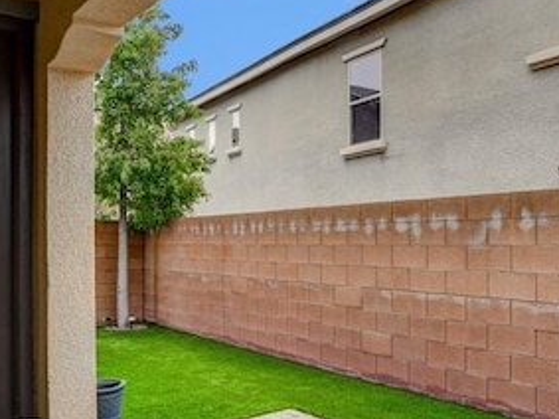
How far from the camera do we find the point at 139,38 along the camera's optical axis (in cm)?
993

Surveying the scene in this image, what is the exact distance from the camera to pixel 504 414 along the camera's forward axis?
16.0 ft

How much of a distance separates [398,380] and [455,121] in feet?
13.3

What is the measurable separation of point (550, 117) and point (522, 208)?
2907mm

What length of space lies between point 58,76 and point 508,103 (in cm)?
548

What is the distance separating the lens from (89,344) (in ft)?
14.5

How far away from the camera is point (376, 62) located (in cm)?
1009

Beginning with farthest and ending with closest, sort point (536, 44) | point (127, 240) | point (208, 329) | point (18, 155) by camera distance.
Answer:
point (127, 240), point (208, 329), point (536, 44), point (18, 155)

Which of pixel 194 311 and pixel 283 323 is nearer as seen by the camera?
pixel 283 323

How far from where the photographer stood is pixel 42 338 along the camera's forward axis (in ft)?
14.1

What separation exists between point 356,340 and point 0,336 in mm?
3373

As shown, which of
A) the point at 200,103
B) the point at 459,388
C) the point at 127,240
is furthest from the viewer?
the point at 200,103

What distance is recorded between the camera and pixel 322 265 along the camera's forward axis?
22.6 ft

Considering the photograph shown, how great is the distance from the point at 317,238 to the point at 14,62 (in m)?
3.58

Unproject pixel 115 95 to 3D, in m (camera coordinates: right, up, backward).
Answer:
(-2.46, 1.70, -10.02)

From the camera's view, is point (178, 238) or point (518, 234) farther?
point (178, 238)

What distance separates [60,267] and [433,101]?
6.13 meters

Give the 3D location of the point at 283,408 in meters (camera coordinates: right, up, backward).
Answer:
(0.04, -1.69, -5.37)

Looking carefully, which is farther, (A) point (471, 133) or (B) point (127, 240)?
(B) point (127, 240)

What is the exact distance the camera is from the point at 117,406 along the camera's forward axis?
192 inches

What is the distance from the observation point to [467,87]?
838 centimetres

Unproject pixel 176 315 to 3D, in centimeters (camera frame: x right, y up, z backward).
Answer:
(-156, -164, -995)

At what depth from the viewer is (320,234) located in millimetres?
6948
